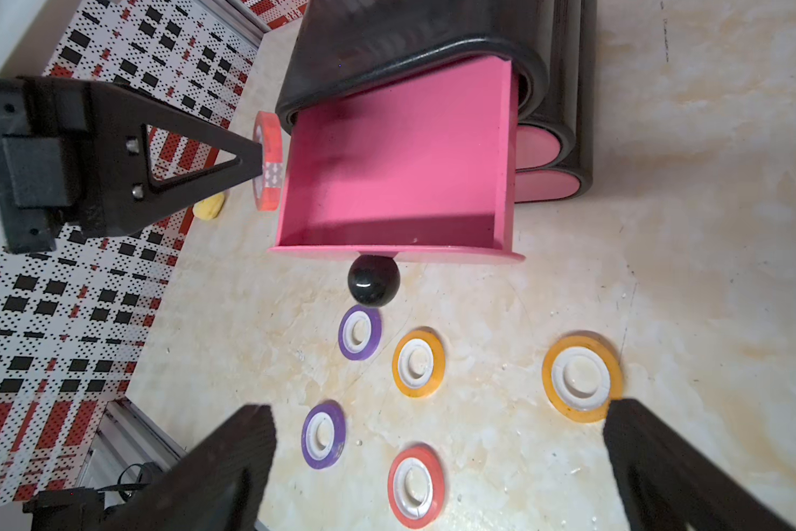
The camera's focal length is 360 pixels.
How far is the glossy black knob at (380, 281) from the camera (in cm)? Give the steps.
Actual size ~ 3.0 cm
Opposite edges: (348, 281), (399, 281)
Size in pixels = 399 - 348 = 51 px
Depth = focal length * actual size / size in pixels = 360 * 3.0 / 51 = 21.2 cm
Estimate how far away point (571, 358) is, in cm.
27.6
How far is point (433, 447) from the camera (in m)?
0.312
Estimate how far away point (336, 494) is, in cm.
34.8
